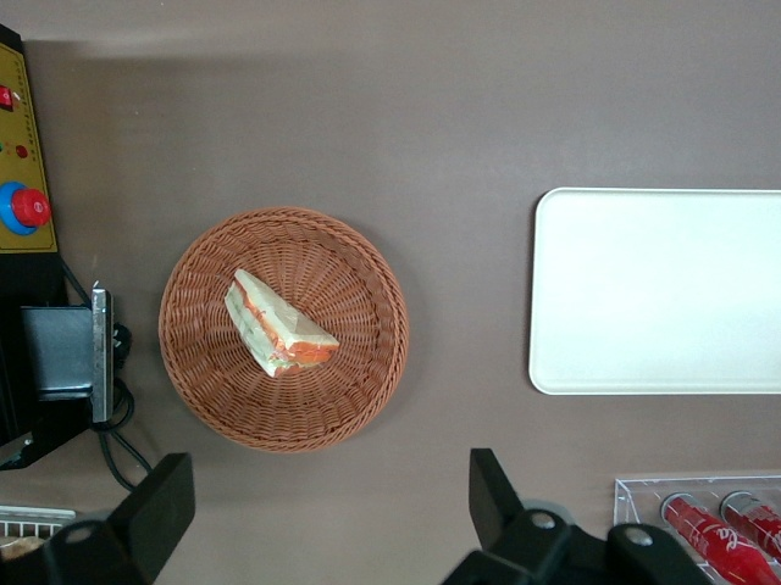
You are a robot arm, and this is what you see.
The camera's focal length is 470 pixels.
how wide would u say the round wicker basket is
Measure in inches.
11.4
